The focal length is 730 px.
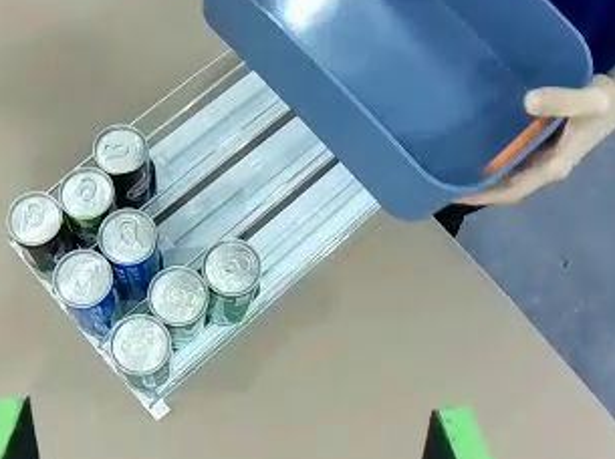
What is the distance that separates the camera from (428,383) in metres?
0.751

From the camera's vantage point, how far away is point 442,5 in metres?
0.618

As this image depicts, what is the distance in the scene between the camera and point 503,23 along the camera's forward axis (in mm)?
581

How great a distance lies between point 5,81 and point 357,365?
1.701 ft

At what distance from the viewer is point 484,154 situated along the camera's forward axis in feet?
1.897

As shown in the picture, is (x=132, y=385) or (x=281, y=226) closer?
(x=132, y=385)

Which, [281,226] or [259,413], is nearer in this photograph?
[259,413]

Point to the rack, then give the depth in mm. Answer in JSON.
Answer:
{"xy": [251, 170], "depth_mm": 795}

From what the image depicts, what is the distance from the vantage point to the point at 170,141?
2.600ft

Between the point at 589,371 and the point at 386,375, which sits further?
the point at 589,371

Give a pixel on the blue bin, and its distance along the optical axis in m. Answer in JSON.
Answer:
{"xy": [392, 49], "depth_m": 0.613}

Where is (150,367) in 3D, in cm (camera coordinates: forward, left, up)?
(57.8, 12.7, -11.4)

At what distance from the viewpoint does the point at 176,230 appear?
76.1 cm

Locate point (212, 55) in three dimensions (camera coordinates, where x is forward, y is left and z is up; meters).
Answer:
(0.841, 0.110, 0.207)

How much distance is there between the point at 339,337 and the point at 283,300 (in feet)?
0.231

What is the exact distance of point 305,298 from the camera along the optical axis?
761 millimetres

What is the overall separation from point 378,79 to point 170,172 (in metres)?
0.282

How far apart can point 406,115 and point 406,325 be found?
0.262 m

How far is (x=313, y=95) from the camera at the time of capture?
0.528 meters
